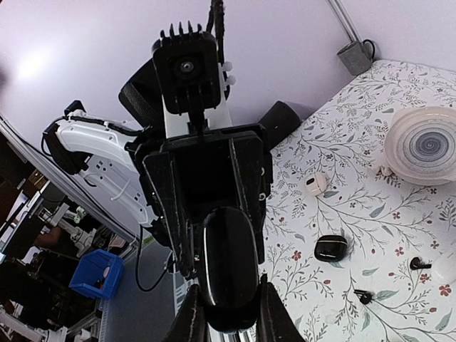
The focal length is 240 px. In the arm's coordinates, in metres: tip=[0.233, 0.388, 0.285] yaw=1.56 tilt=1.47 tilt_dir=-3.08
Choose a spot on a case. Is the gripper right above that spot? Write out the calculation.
Case: at (229, 271)
Going straight down, the gripper lands: below the picture
Gap right in the picture ≈ 0.013 m
Gap up in the picture ≈ -0.004 m
Picture right, in the arm's axes = (cos(yaw), sin(yaw)) = (cos(1.56), sin(1.56)) = (0.011, 1.000)
Picture up, in the arm's axes = (-sin(yaw), cos(yaw)) = (-1.000, 0.011)
Move = gap right × picture right + gap up × picture up = 0.013 × (0.011, 1.000) + (-0.004) × (-1.000, 0.011) = (0.004, 0.013) m
Goal = tip + move = (0.233, 0.388) + (0.004, 0.013) = (0.237, 0.401) m
Distance to move = √(0.004² + 0.013²) = 0.014 m
Lined up (within 0.02 m)? 0.014 < 0.02, so yes
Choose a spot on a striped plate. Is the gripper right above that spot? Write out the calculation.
Striped plate: at (420, 146)
Going straight down, the gripper lands: below the picture
Gap right in the picture ≈ 0.239 m
Gap up in the picture ≈ 0.259 m
Picture right, in the arm's axes = (cos(yaw), sin(yaw)) = (cos(1.56), sin(1.56)) = (0.011, 1.000)
Picture up, in the arm's axes = (-sin(yaw), cos(yaw)) = (-1.000, 0.011)
Move = gap right × picture right + gap up × picture up = 0.239 × (0.011, 1.000) + 0.259 × (-1.000, 0.011) = (-0.256, 0.242) m
Goal = tip + move = (0.233, 0.388) + (-0.256, 0.242) = (-0.023, 0.630) m
Distance to move = √((-0.256)² + 0.242²) = 0.352 m
Lined up (within 0.02 m)? 0.352 ≥ 0.02, so no
